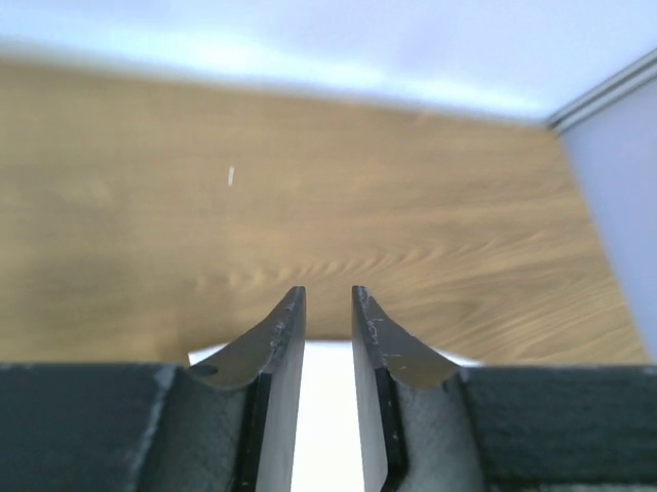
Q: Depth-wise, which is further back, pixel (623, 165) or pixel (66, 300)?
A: pixel (623, 165)
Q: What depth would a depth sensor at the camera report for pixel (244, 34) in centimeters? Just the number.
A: 34.9
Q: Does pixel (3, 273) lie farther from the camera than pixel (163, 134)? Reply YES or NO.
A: NO.
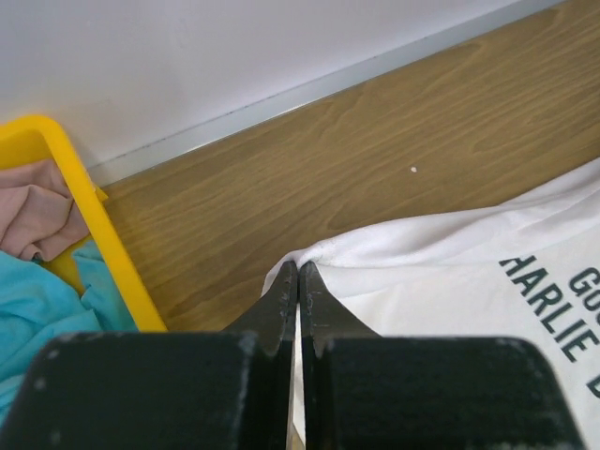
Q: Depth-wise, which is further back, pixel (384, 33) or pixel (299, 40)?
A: pixel (384, 33)
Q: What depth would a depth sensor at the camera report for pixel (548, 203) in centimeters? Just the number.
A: 30.4
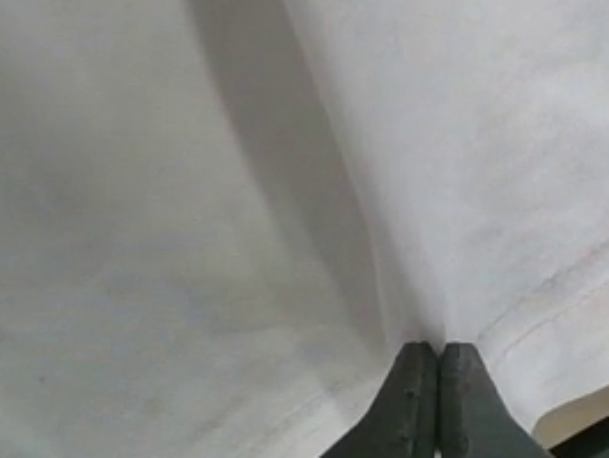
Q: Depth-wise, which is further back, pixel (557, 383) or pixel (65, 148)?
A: pixel (557, 383)
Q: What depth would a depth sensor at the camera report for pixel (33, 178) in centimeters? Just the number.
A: 15.9
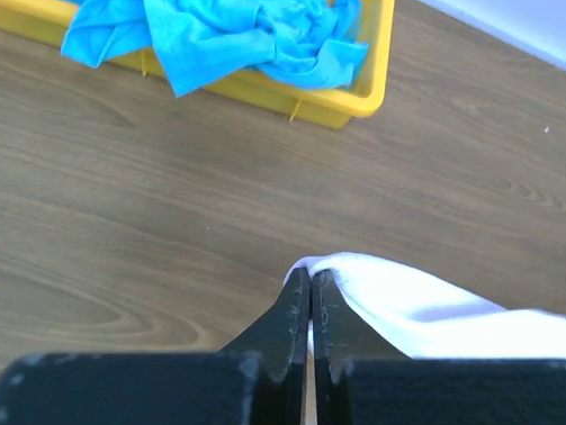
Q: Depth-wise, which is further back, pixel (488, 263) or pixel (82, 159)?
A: pixel (488, 263)
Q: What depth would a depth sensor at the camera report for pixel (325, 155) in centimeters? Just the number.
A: 39.3
